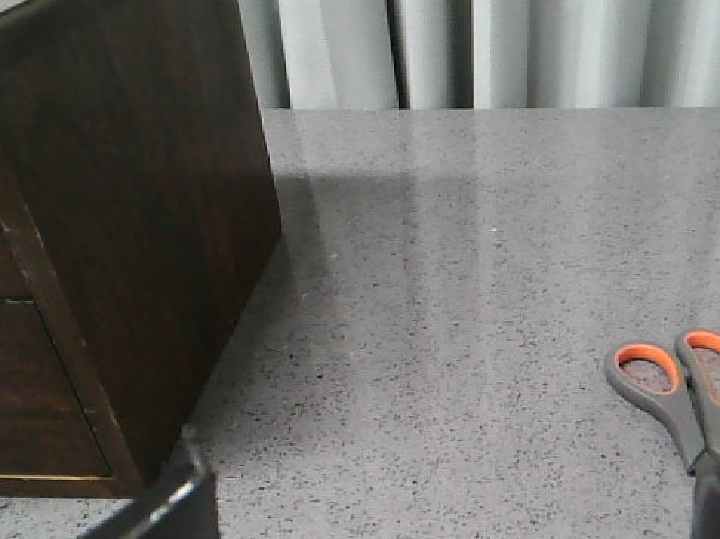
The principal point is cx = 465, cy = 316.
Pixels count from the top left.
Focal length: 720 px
### where's the scissors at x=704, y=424 relative to the fingertips? xyz in metres, axes x right, y down, z forward
0.117, 0.022, 0.241

